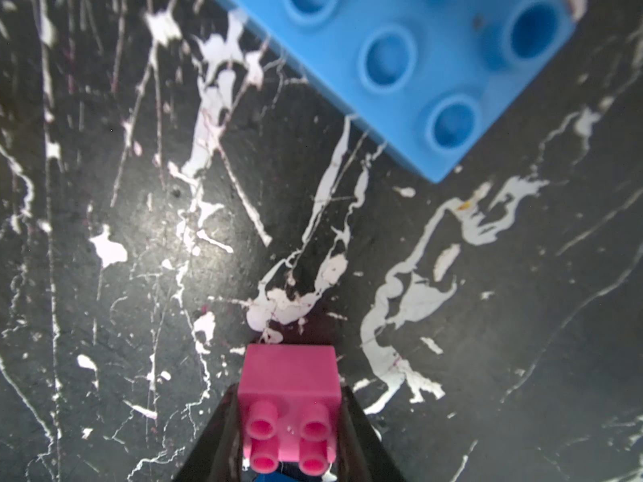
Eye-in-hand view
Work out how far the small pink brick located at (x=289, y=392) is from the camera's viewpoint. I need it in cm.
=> 8.0 cm, roughly.
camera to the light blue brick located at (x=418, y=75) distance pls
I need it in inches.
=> 2.0 in, roughly.
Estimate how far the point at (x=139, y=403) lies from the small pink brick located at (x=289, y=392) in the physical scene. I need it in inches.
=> About 3.0 in, straight-line.
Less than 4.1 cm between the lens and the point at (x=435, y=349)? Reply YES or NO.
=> NO
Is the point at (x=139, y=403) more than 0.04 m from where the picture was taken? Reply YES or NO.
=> YES
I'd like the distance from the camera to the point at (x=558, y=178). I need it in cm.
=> The depth is 8.2 cm.
